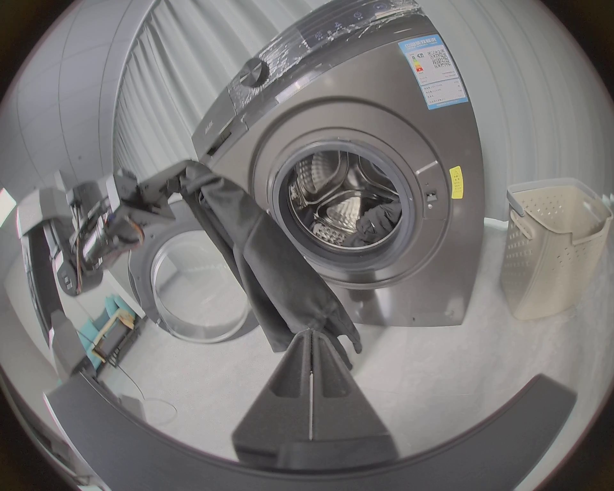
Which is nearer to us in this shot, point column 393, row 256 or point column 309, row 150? Point column 309, row 150
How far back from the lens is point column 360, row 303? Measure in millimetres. 511 mm
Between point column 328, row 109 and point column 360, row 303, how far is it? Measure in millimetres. 520 mm
